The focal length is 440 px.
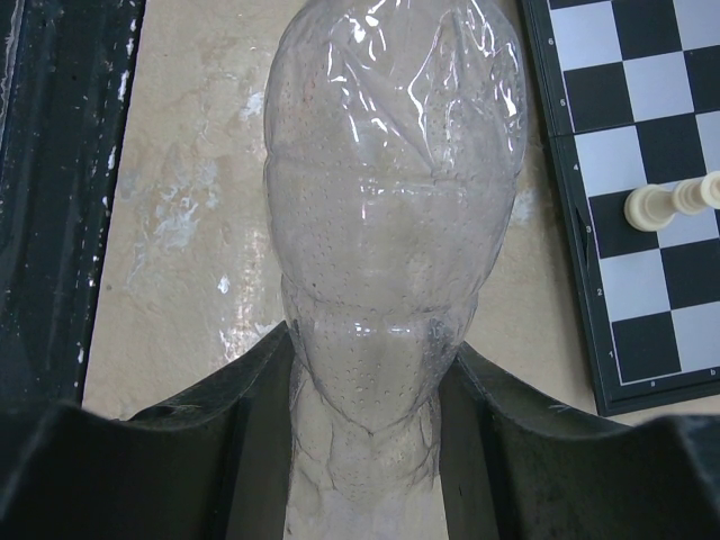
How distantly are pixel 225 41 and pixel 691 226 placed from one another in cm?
28.9

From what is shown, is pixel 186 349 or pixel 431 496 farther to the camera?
pixel 186 349

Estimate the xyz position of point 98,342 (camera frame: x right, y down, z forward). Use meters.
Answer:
(-0.157, 0.038, 0.254)

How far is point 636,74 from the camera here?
247mm

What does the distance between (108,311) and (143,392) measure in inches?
2.02

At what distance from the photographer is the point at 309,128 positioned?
7.8 centimetres

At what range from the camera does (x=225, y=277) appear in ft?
0.84

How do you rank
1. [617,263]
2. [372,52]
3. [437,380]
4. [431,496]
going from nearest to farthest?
[372,52]
[437,380]
[431,496]
[617,263]

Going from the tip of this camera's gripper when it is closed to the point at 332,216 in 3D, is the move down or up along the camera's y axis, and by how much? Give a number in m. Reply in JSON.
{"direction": "up", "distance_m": 0.029}

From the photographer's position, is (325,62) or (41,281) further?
(41,281)

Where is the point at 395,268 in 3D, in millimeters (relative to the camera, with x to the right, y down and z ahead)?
(5, -2, 81)

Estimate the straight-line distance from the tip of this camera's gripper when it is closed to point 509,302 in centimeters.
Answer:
14.1

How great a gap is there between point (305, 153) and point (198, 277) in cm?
20.0

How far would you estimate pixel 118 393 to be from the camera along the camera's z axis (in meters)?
0.25

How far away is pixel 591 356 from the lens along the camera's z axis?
0.797 ft

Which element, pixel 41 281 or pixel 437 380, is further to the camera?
pixel 41 281

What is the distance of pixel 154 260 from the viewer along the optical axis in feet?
0.84

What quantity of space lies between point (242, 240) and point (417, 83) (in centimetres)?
20.1

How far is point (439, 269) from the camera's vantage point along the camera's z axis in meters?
0.08

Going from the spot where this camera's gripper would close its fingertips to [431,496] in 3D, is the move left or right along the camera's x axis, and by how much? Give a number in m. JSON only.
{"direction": "right", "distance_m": 0.018}

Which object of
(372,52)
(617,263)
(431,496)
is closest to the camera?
(372,52)

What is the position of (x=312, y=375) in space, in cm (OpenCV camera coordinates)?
(-1.2, 2.1, 9.5)

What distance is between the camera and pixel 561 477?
51 mm

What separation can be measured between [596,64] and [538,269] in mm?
119

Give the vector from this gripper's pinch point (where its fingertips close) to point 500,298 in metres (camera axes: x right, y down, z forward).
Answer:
(0.079, -0.005, 0.113)

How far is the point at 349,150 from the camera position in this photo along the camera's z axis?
7.7 centimetres

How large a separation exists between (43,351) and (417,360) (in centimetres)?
25.5
